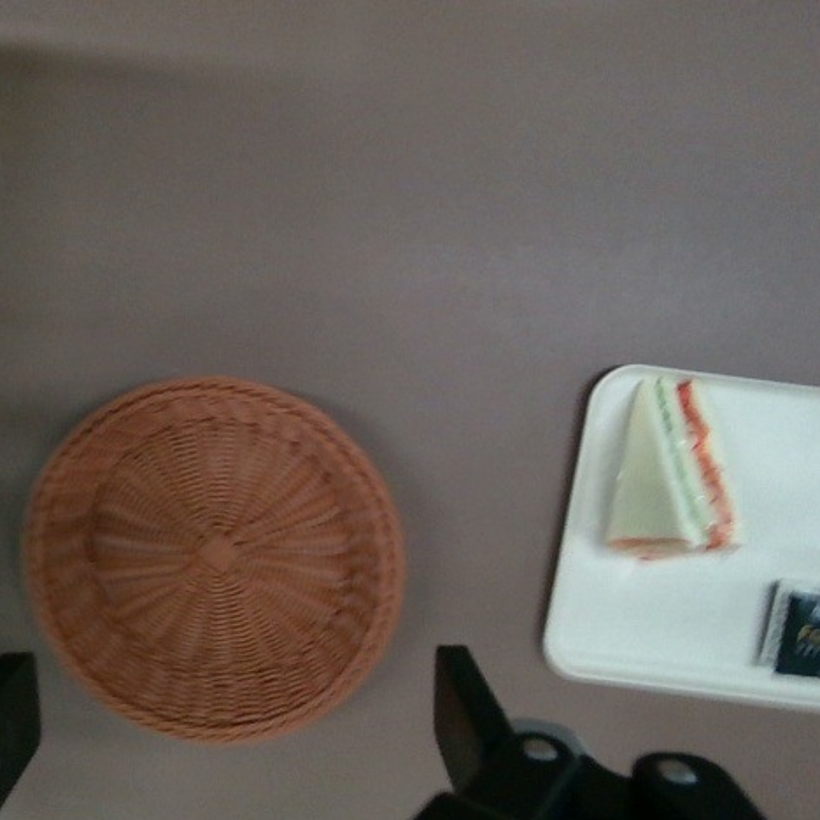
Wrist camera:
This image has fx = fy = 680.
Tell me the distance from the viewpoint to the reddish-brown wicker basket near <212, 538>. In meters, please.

around 0.556 meters

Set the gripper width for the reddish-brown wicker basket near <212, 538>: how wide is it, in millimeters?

around 291 millimeters

